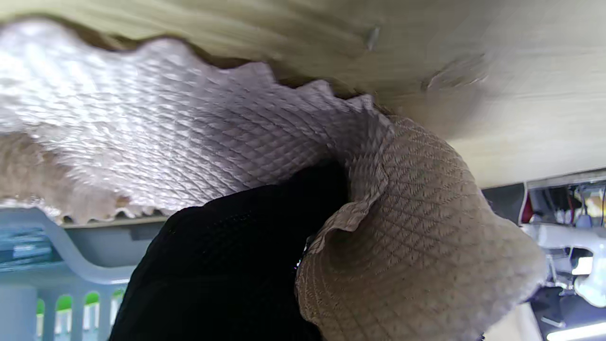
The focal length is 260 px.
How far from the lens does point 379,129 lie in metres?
0.073

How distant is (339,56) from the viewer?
2.12 inches

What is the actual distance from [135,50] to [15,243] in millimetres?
278

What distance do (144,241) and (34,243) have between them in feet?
0.288

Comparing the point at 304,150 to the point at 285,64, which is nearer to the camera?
the point at 285,64

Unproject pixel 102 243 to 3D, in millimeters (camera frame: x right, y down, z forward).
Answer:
(-168, 59, 225)

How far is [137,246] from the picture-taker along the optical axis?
23.1 centimetres

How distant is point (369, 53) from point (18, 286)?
0.273m

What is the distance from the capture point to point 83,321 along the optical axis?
21.0 centimetres

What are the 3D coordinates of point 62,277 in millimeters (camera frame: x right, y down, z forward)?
(-197, 86, 217)

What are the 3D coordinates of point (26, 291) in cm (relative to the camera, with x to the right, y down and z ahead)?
(-19.7, 8.5, 18.6)

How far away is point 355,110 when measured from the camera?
0.073 m

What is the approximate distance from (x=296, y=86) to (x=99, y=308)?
260 millimetres

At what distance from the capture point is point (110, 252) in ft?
0.729

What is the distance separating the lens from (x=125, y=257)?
0.222 m

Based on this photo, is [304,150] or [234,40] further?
[304,150]

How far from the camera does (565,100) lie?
0.090 m

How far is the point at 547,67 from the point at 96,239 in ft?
0.988

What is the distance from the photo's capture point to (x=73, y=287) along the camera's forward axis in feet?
0.706
